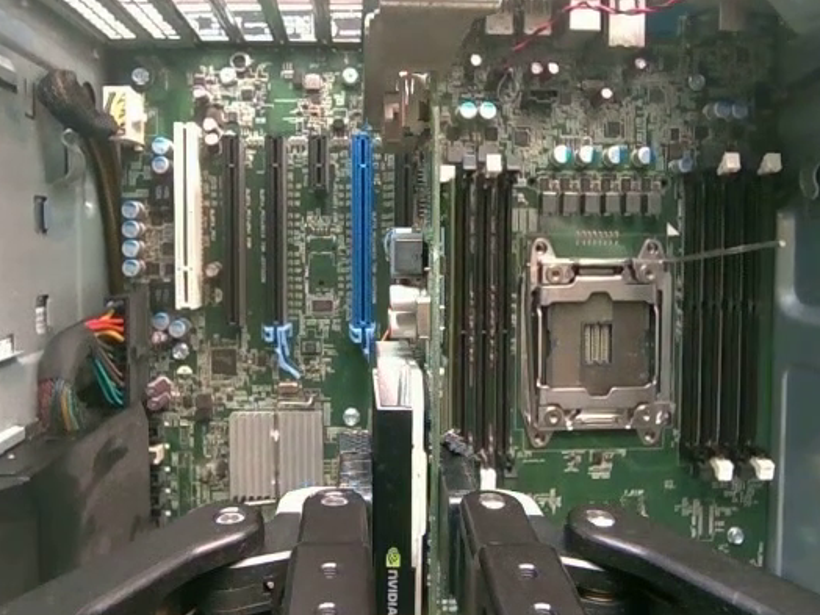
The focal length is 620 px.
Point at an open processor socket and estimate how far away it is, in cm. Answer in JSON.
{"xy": [598, 340], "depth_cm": 30.2}
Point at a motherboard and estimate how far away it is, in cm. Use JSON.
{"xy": [298, 346], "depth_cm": 29.9}
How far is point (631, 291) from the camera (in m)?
0.299
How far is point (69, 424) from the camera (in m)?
0.228
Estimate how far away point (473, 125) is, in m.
0.299
